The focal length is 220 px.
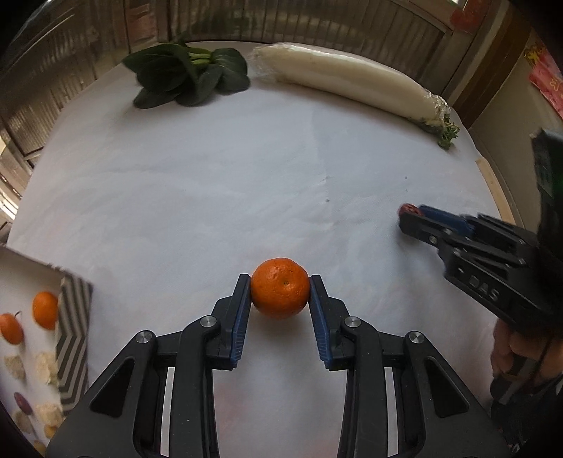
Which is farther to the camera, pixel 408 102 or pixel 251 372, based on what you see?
pixel 408 102

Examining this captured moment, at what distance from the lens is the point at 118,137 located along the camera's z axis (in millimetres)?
179

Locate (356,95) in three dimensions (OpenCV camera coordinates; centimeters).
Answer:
(10.7, -18.5, 24.4)

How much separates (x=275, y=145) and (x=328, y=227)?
0.305 ft

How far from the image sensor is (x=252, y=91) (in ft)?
0.77

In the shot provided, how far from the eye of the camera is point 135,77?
23.9 cm

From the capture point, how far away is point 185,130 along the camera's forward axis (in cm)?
19.1

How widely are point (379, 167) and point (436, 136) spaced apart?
0.19 metres

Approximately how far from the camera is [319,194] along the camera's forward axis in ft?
0.58

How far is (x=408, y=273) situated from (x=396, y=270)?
14 millimetres

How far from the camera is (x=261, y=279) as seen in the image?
10.9 centimetres

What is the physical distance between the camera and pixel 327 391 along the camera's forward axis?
11.4 centimetres

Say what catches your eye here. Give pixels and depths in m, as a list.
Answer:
- date (409, 210): 0.159 m
- orange mandarin (279, 292): 0.105 m
- white table cover (218, 197): 0.163 m

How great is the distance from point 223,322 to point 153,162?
0.16 m

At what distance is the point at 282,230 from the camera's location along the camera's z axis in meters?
0.16

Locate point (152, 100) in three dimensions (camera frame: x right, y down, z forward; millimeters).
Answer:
(-160, -165, 206)

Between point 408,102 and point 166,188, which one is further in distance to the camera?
point 408,102
